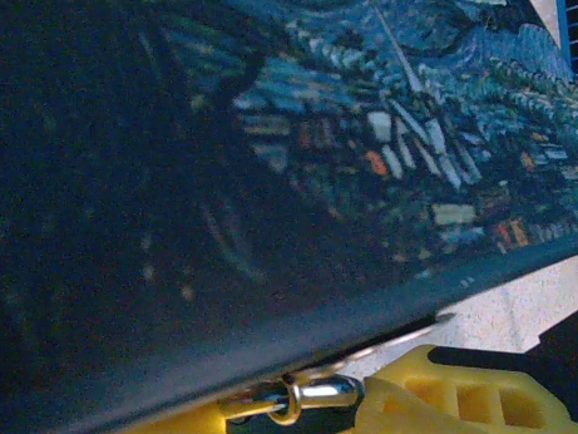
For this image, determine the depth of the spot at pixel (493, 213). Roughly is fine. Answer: That's 7cm.
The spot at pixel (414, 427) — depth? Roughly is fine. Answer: Around 7cm.
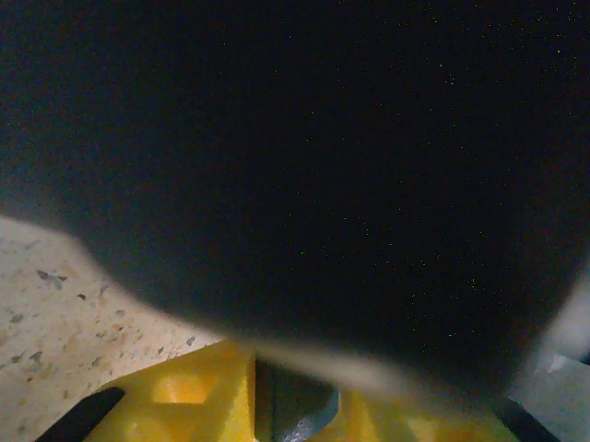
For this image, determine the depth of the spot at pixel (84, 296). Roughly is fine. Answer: That's 8cm.
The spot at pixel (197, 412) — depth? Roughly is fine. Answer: Around 6cm.
